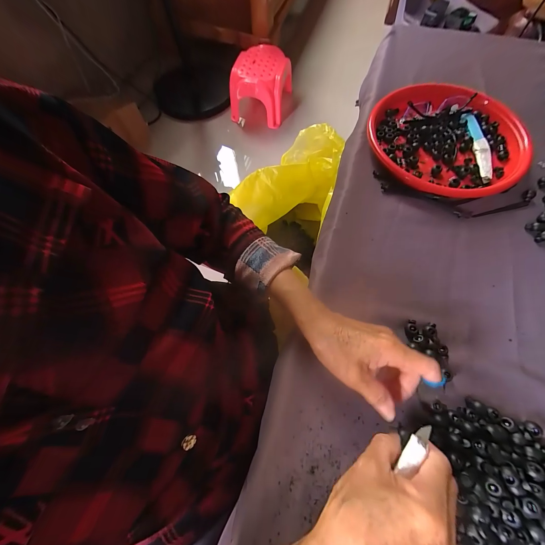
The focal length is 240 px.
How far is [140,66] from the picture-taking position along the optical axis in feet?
3.688

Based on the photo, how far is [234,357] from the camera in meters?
0.299

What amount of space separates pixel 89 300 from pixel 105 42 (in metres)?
1.438

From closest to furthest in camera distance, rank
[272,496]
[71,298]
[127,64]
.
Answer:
1. [71,298]
2. [272,496]
3. [127,64]

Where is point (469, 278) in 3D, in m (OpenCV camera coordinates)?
(0.280, 0.008, 0.345)

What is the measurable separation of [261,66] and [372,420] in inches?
54.90

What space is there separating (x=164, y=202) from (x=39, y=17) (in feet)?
3.720

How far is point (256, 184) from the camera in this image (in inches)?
22.64

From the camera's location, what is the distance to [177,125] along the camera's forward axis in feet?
4.067

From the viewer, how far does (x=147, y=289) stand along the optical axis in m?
0.194

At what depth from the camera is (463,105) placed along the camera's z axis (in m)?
0.458

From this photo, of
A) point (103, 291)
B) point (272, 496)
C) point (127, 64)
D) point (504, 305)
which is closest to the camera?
point (103, 291)

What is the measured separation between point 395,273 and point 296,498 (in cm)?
29.7

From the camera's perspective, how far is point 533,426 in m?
0.268

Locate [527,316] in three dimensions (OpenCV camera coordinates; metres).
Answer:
(0.343, 0.059, 0.327)

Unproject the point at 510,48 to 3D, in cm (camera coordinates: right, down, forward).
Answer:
(57.4, -54.0, 58.6)

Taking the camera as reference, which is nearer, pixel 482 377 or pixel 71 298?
pixel 71 298

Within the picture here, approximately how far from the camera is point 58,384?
149 mm

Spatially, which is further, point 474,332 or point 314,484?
point 474,332

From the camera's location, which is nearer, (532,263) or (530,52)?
(532,263)

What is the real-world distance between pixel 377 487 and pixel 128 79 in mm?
1638

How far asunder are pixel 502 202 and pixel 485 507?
1.364 ft

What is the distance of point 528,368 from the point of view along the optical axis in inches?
11.75
